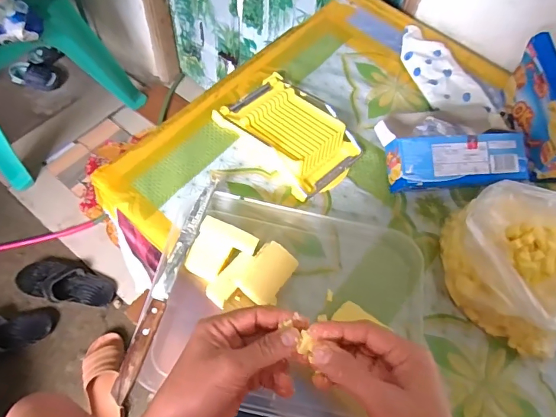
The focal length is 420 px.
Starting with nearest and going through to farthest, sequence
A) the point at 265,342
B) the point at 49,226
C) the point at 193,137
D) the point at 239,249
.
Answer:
the point at 265,342, the point at 239,249, the point at 193,137, the point at 49,226

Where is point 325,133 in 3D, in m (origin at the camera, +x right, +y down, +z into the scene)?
(0.065, -0.103, 0.584)

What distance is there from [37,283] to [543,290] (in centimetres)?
125.7

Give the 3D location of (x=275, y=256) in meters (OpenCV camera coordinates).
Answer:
(-0.003, 0.056, 0.490)

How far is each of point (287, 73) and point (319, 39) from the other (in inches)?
4.04

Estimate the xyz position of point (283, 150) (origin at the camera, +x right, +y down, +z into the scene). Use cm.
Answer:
(0.7, -7.7, 56.4)

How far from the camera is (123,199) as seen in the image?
54.2 centimetres

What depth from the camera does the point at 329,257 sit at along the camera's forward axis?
20.98 inches

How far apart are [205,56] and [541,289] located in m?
1.281

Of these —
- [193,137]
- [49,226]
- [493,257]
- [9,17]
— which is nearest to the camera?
[493,257]

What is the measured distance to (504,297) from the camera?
42.2 cm

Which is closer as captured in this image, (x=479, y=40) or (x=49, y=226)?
(x=479, y=40)

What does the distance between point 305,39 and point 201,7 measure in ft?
2.350

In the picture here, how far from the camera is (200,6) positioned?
1.297 metres

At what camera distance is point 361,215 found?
0.572 meters

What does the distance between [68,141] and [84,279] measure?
529 millimetres

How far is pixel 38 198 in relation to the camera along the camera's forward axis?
1375 millimetres

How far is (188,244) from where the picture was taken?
0.501m

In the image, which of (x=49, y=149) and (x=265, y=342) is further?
(x=49, y=149)

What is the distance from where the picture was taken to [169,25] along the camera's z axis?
4.729ft

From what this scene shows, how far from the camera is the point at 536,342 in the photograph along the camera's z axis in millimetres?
485

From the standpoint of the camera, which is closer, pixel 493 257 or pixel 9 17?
pixel 493 257

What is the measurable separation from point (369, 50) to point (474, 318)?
1.508 ft
